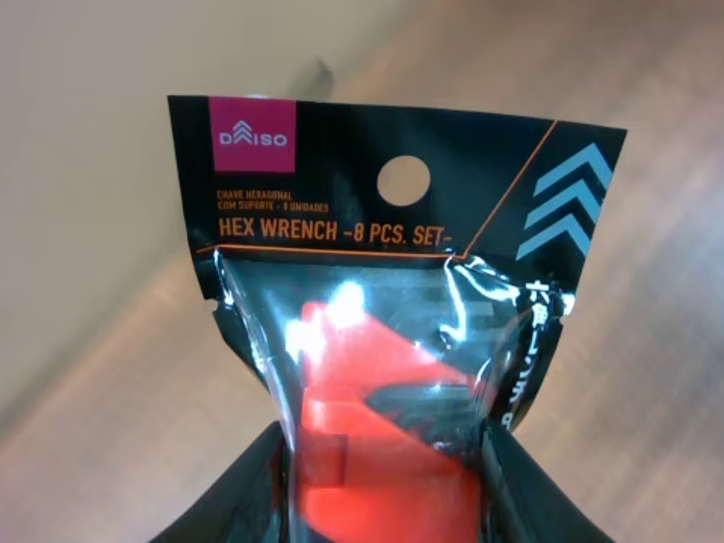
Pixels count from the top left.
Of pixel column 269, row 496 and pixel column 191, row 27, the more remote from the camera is pixel column 191, row 27.
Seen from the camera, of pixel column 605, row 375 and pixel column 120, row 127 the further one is pixel column 120, row 127.
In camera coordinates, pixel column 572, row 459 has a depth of 33.6 centimetres.
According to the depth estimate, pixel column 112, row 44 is 40.1 centimetres from the camera.
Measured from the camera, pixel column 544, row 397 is 36.0 centimetres away.
